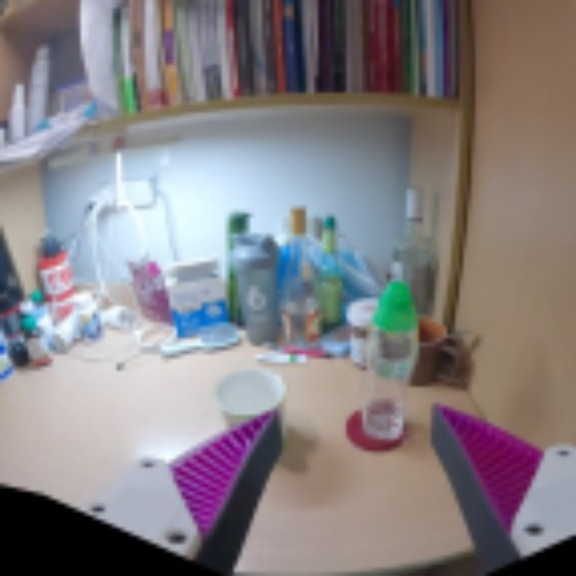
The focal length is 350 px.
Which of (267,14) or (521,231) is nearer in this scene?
(521,231)

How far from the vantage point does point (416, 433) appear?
0.466 meters

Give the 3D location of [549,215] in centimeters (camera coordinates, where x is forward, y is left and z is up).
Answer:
(30.3, -28.3, 8.0)

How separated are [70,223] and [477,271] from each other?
41.01 inches

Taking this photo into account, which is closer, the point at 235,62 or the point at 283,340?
the point at 235,62

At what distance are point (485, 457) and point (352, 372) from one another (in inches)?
21.17

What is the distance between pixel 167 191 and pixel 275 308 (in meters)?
0.462

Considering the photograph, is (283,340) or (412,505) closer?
(412,505)

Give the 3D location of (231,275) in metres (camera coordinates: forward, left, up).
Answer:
(0.754, 0.123, 0.025)

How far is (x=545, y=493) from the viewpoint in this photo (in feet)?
0.210

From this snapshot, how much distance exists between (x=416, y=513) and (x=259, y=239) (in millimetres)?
521

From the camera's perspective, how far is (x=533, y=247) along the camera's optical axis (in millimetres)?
340

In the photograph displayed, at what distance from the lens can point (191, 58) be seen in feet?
1.534

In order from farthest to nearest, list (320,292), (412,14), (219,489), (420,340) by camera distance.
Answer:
(320,292) > (420,340) > (412,14) > (219,489)

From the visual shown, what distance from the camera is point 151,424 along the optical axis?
20.20 inches

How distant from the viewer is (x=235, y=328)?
75.5 cm

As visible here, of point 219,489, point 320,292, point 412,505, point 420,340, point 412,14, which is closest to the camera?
point 219,489

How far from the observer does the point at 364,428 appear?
0.471 meters

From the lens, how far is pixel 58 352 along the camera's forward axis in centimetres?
70.1

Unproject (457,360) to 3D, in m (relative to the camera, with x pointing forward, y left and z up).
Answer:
(0.525, -0.274, -0.123)

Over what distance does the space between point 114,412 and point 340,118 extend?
2.654ft

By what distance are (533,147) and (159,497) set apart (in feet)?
1.492

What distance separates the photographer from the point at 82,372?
0.637 meters
